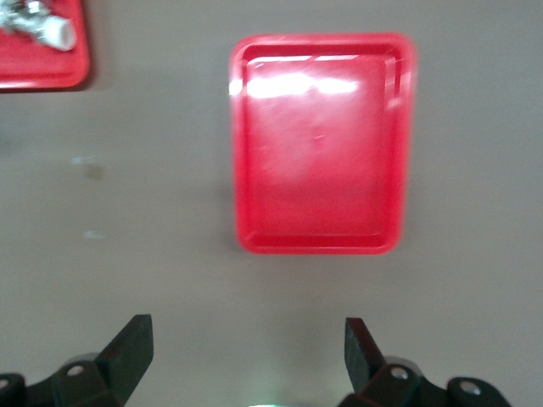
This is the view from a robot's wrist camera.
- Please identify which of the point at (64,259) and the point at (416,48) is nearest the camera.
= point at (416,48)
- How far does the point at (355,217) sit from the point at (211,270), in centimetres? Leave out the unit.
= 27
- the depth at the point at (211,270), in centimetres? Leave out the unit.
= 59
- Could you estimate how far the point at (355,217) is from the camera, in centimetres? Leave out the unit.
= 55
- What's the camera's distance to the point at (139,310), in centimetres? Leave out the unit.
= 61
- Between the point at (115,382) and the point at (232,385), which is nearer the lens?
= point at (115,382)
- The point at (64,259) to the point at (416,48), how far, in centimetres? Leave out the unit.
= 69
